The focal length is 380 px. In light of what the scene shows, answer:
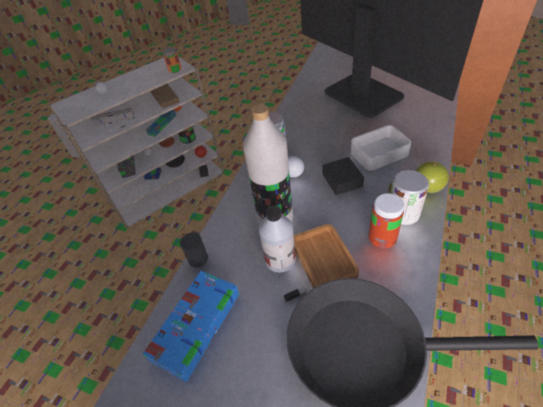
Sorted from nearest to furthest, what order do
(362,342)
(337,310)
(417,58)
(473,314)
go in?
(362,342) < (337,310) < (417,58) < (473,314)

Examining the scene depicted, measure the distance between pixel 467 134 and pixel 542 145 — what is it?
1.837 ft

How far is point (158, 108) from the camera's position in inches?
71.73

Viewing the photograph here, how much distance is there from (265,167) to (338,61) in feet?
2.77

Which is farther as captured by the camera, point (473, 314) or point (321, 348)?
point (473, 314)

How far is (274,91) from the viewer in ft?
9.29

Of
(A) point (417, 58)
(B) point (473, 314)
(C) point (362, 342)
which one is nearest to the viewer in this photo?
(C) point (362, 342)

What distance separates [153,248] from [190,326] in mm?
1310

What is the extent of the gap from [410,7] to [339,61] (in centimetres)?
47.4

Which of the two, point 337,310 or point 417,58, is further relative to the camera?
point 417,58

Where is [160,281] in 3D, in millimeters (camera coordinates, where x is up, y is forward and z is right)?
(-375, 1797, -529)

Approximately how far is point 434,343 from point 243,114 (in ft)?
7.42

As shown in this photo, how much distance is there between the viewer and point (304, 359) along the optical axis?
68.4 cm

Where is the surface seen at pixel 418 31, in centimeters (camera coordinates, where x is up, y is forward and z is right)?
(43.6, 95.5, 37.4)

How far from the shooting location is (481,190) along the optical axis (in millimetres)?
1983

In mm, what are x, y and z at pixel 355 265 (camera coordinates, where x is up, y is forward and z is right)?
(-130, 786, 175)

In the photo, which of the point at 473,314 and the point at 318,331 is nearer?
the point at 318,331

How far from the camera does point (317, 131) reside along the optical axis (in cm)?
113.4

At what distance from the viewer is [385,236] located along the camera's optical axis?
0.79 meters

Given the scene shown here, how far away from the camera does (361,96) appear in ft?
3.96

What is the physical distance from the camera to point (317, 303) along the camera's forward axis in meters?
0.74

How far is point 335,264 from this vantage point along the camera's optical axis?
814mm

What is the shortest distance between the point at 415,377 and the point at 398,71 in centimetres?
81.2
